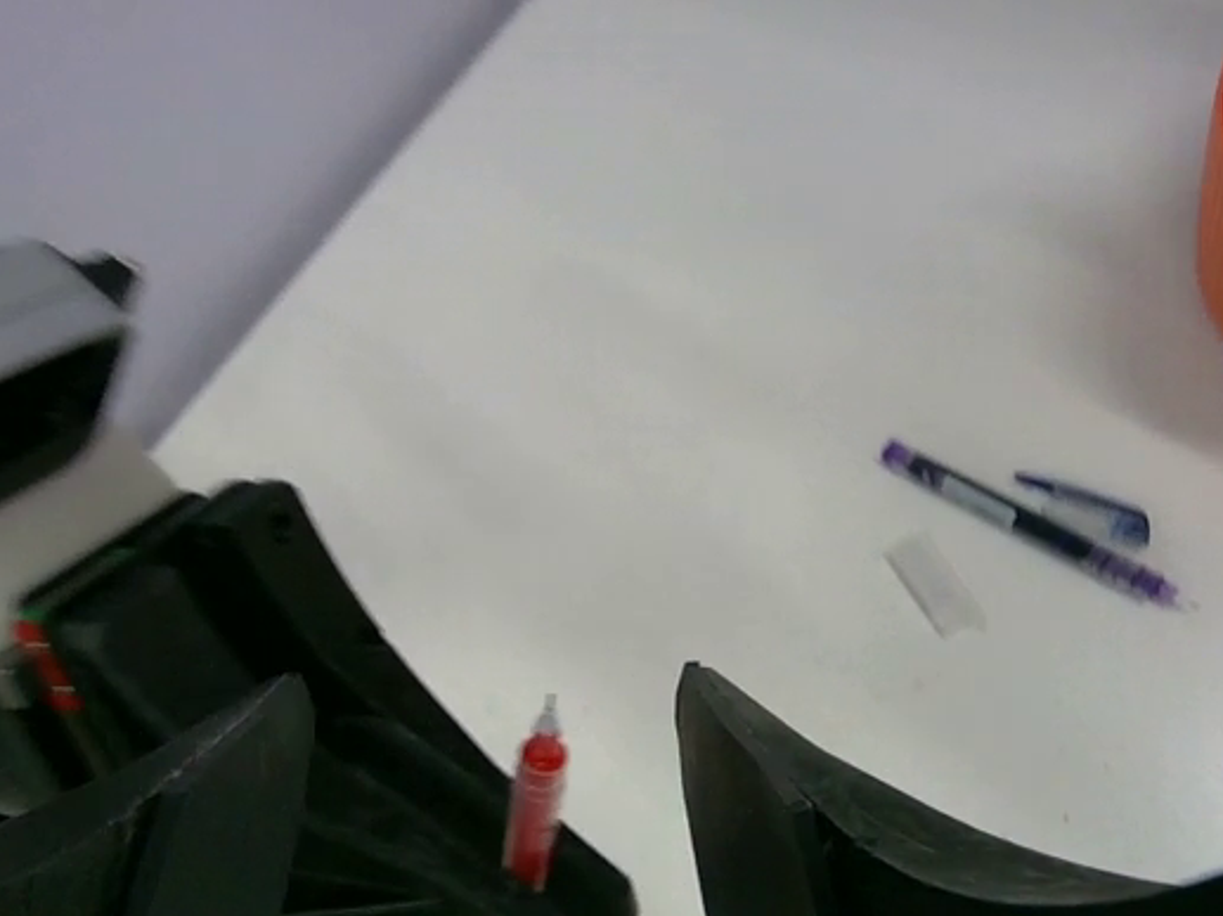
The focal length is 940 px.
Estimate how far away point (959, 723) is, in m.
0.334
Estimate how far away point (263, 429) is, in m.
0.582
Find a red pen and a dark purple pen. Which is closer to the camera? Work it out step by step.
Red pen: at (545, 753), depth ≈ 17.2 cm
Dark purple pen: at (1105, 564), depth ≈ 32.6 cm
Compare the depths: 17.2 < 32.6
Answer: red pen
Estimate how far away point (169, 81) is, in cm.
54.0
